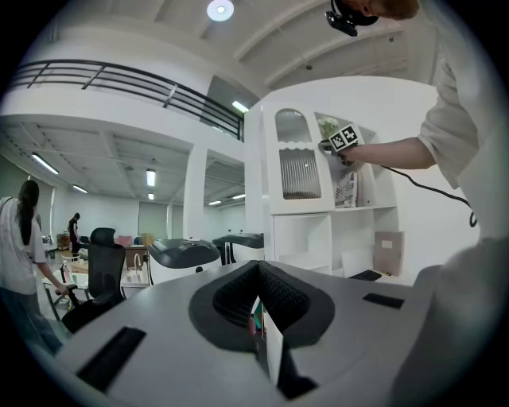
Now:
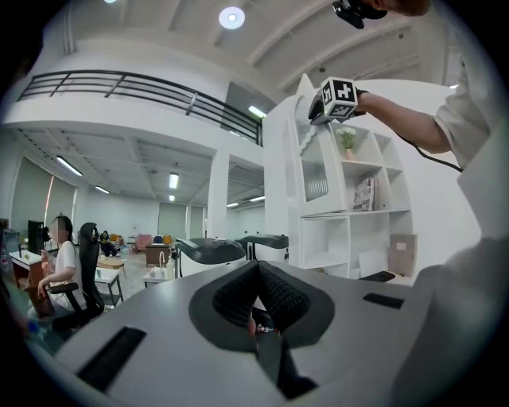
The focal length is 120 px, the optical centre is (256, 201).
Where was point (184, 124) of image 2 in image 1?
[162, 117]
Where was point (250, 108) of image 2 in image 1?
[234, 103]
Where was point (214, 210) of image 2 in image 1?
[189, 208]
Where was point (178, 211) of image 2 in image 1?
[159, 211]
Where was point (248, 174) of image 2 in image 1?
[230, 171]
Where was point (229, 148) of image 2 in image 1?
[207, 142]
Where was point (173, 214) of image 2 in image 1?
[154, 213]
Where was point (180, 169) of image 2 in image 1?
[157, 165]
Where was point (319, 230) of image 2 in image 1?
[298, 229]
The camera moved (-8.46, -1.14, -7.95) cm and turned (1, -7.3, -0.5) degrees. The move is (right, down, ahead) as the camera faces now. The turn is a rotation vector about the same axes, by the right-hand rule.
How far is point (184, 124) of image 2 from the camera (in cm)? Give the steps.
Match in image 1: (162, 117)
Lens distortion: too large to triangulate
Estimated depth ≈ 142.5 cm
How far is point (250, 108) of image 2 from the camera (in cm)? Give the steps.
Match in image 1: (234, 103)
Lens distortion: too large to triangulate
Estimated depth ≈ 344.5 cm
